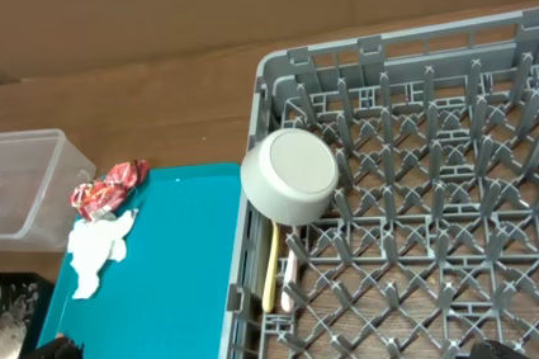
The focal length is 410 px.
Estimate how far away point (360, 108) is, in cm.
57.5
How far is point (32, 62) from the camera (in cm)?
83.0
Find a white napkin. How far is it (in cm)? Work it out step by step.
Pixel: (95, 245)
Edge pixels: (84, 298), (104, 218)
Span in pixels = √((104 − 84)² + (298 − 218)²) = 82 px
Real span ≈ 12.2 cm
Depth = focal length × real span / span in pixels = 410 × 12.2 / 82 = 61.0 cm
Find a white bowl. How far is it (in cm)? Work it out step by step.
Pixel: (291, 174)
Edge pixels: (262, 140), (322, 214)
Span in pixels = √((322 − 262)² + (214 − 140)²) = 95 px
Real span ≈ 10.7 cm
Depth = focal length × real span / span in pixels = 410 × 10.7 / 95 = 46.2 cm
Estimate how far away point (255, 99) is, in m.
0.54
